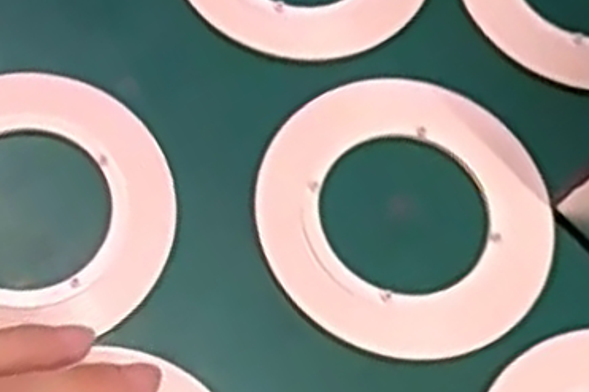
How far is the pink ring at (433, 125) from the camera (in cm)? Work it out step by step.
Opposite edges: (255, 221), (554, 221)
Actual size ≈ 10.5 cm
Size in pixels = 554 - 255 = 299 px
Focal length ≈ 1100 px
Distance from the camera = focal length · actual size / size in pixels = 1100 · 10.5 / 299 = 38.6 cm
